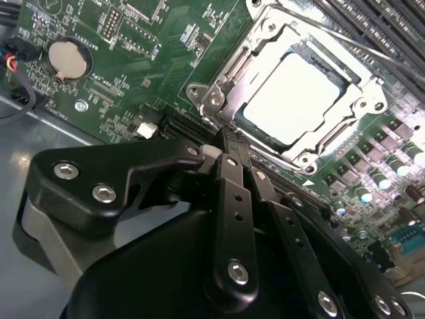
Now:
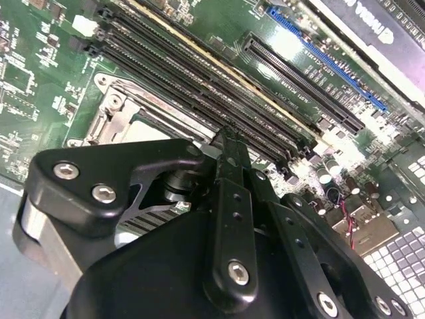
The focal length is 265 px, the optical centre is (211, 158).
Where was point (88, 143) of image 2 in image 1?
[217, 88]
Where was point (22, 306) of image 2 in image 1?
hidden
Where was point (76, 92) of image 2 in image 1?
[216, 18]
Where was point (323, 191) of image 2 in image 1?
out of view
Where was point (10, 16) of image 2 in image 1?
out of view
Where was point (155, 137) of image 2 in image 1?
[307, 77]
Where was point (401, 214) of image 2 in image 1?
out of view
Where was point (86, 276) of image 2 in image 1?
on the gripper
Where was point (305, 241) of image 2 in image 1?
on the gripper
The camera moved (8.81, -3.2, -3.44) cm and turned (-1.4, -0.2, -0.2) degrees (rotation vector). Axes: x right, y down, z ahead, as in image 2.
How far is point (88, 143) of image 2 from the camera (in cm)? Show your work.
Match in image 1: (217, 88)
Lens distortion: small
Without the rotation = (217, 88) rotated by (1.4, 0.2, 0.2) degrees = (218, 81)
Parallax in x = 218 - 88 = 130 px
Pixels from centre = 218 - 211 = 7 px
Depth = (focal length * move right - pixels from centre * move ahead) / parallax = (265 * 8.81 - 7 * (-3.44)) / 130 = (2334.65 - (-24.08)) / 130 = 2358.73 / 130 = 18.1 cm
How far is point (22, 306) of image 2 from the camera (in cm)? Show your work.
Match in image 1: hidden, so can't triangulate
Depth: about 16.0 cm
